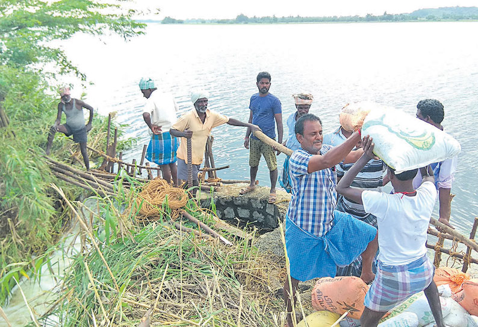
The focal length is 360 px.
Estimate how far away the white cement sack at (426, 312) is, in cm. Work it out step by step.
Opposite edges: (405, 309), (450, 309)
Real size ≈ 32.7 cm
Size in pixels = 450 - 405 = 45 px
Distance from the camera = focal length · real size / size in pixels = 360 · 32.7 / 45 = 261.6 cm
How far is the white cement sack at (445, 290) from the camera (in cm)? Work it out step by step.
Opposite edges: (438, 291), (451, 291)
Real size ≈ 10.1 cm
Size in pixels = 451 - 438 = 13 px
Distance from the camera = focal length · real size / size in pixels = 360 · 10.1 / 13 = 279.7 cm
